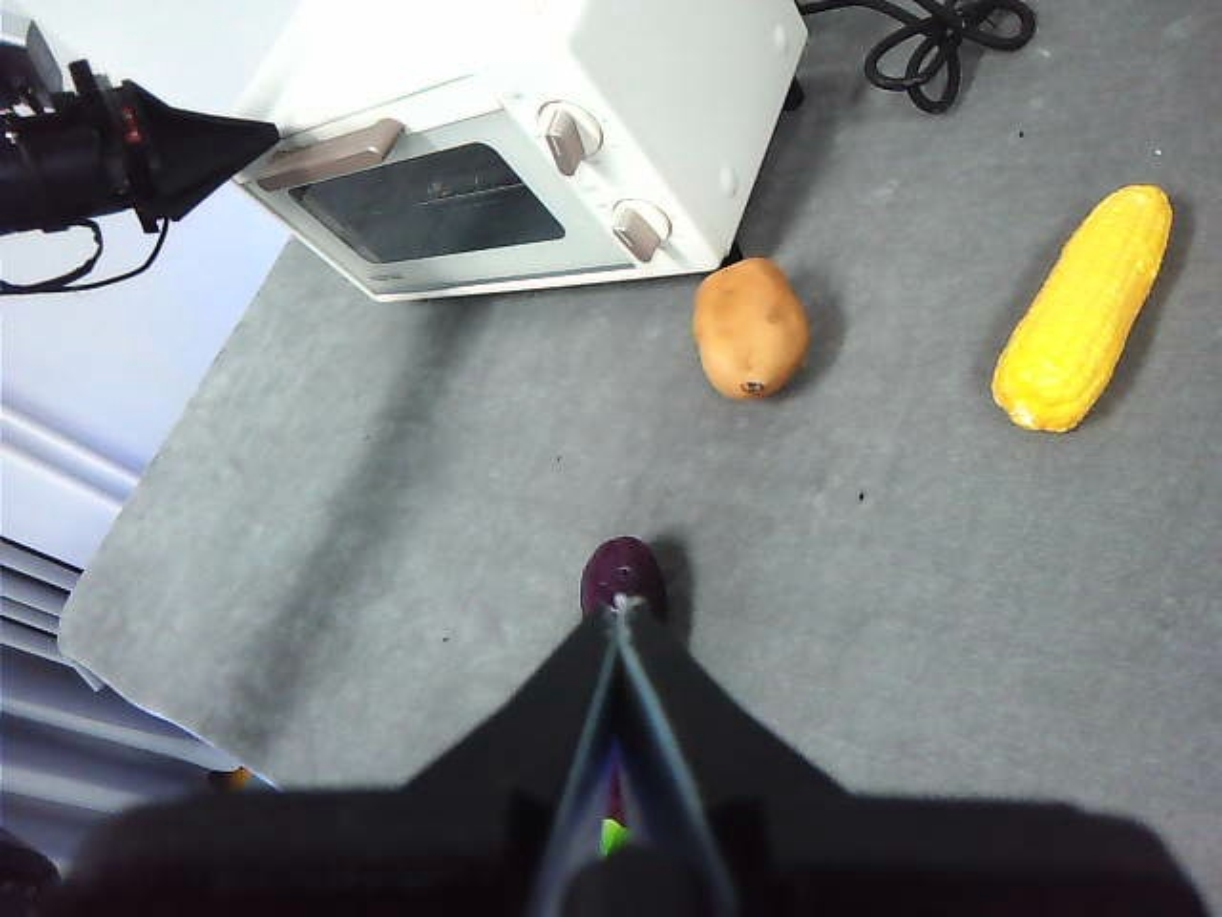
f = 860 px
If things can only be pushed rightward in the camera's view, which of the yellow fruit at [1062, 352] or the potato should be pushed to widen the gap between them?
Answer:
the yellow fruit
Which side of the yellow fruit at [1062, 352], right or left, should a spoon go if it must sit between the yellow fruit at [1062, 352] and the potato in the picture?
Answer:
left
